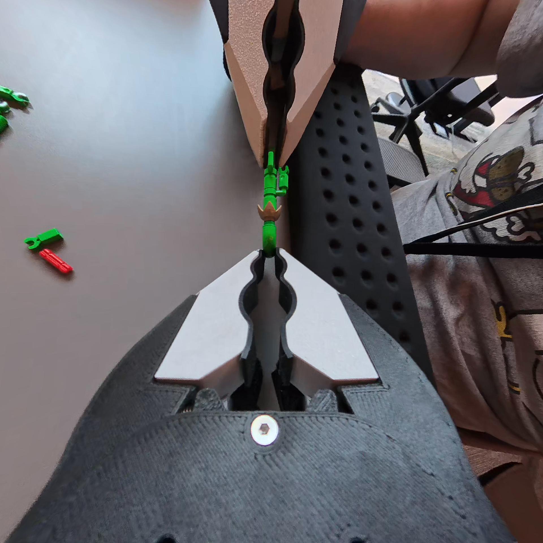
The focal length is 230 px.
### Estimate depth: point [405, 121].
I'd say 135.4 cm.

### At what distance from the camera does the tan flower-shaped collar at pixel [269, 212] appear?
Estimated at 13.0 cm.

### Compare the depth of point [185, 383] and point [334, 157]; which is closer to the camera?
Should be point [185, 383].

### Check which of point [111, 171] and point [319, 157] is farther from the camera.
That's point [319, 157].

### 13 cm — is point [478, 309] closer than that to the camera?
No.

